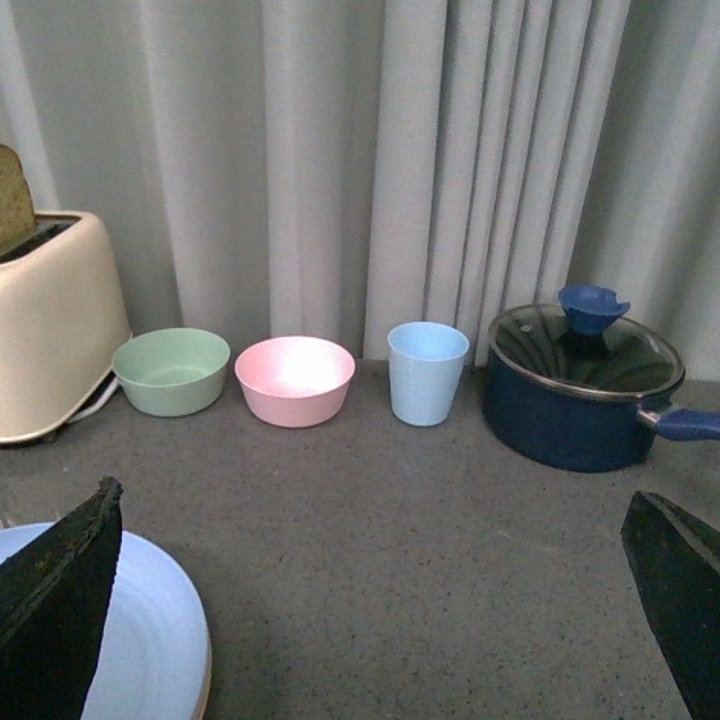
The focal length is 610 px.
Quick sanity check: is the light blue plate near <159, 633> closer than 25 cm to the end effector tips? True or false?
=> False.
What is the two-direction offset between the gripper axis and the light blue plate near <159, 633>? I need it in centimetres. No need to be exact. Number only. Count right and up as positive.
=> [-10, -25]
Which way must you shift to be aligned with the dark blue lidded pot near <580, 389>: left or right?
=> right
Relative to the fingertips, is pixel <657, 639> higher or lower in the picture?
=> Lower.
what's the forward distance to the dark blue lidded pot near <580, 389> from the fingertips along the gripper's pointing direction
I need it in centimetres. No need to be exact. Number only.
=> 34
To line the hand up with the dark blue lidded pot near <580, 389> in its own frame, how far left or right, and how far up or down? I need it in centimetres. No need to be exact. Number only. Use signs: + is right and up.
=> [20, -18]
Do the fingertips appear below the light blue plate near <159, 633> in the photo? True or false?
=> False.
